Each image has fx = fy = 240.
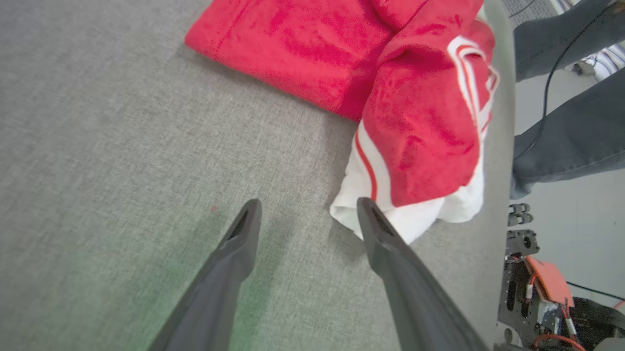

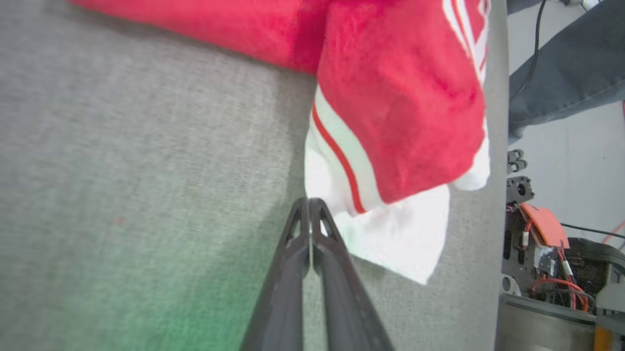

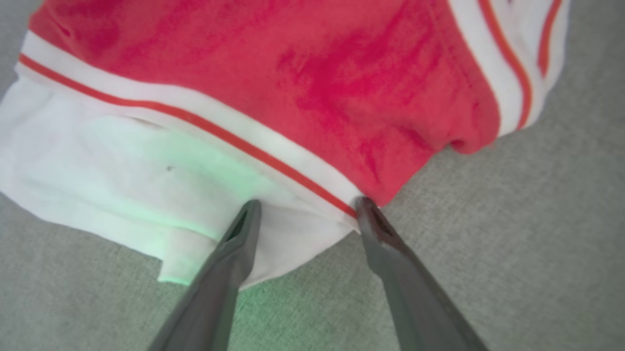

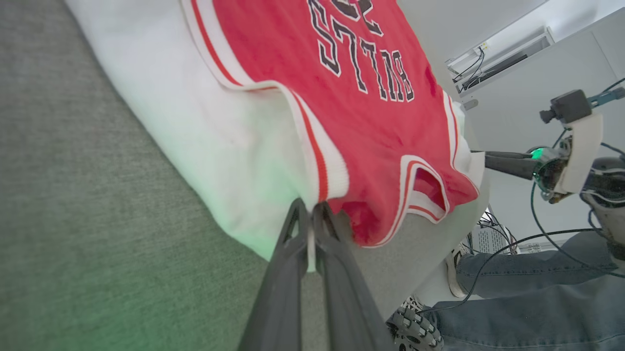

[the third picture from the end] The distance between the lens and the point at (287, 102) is 12 cm.
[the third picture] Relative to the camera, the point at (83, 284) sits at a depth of 12 cm.
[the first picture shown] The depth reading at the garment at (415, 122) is 13 cm.
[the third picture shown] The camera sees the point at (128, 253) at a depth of 11 cm.
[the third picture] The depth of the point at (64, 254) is 12 cm.
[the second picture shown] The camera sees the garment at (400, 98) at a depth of 8 cm.
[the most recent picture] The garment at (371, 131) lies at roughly 19 cm from the camera.
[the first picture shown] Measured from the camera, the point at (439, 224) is 18 cm away.
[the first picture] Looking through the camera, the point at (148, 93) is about 13 cm away.
